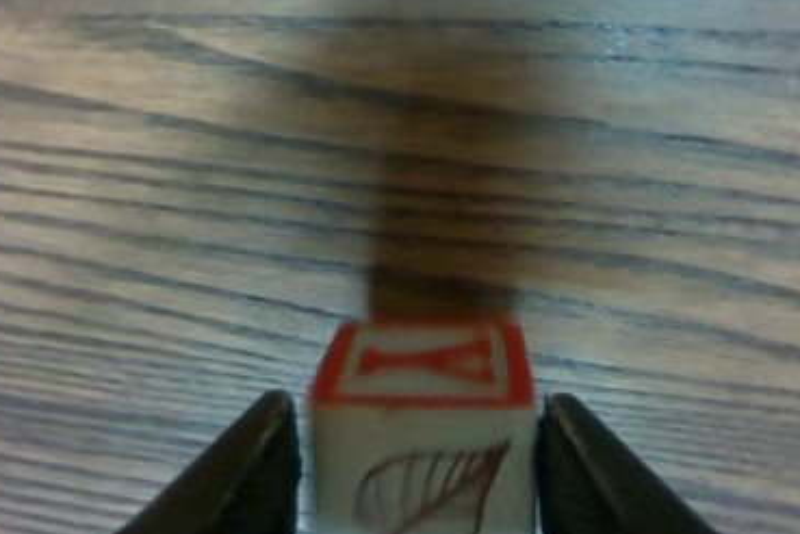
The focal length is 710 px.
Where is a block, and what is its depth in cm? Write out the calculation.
Location: (423, 396)
Edge pixels: (313, 442), (534, 442)
Span in the image = 534 - 313 = 221 px
True span ≈ 2.7 cm
Depth = focal length * true span / span in the image = 710 * 2.7 / 221 = 8.7 cm
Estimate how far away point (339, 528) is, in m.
0.09
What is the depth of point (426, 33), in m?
0.12
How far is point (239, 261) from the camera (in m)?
0.13
